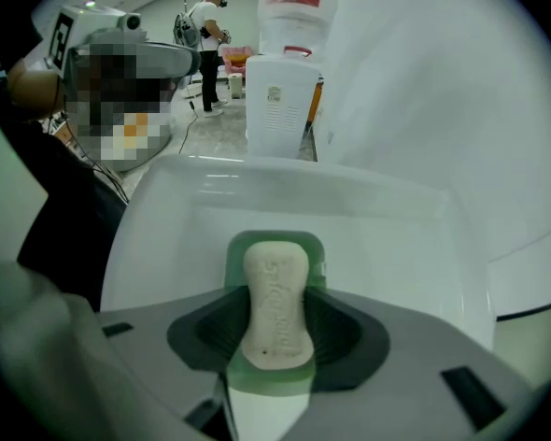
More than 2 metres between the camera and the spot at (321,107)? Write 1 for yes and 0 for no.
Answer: 0
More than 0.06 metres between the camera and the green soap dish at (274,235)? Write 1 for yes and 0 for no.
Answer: 1
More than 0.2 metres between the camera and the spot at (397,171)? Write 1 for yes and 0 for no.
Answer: 1
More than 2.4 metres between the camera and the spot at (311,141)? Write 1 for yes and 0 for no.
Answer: 0
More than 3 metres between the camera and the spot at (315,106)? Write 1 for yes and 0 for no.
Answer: 0
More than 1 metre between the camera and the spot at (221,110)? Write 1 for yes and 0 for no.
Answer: 1
